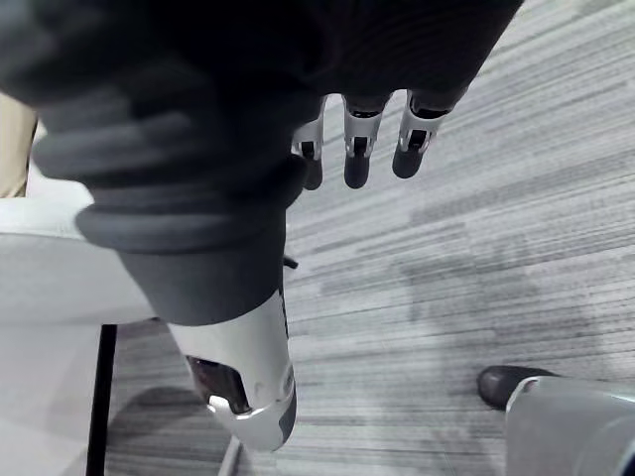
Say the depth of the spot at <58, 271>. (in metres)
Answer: Approx. 0.353 m
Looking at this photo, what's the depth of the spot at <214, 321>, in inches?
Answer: Approx. 2.6 in
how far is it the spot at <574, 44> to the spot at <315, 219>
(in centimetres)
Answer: Approx. 59.9 cm
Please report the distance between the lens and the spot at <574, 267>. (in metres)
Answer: Approx. 0.470 m
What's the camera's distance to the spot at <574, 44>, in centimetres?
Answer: Approx. 53.6 cm
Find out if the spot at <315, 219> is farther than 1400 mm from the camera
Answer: No
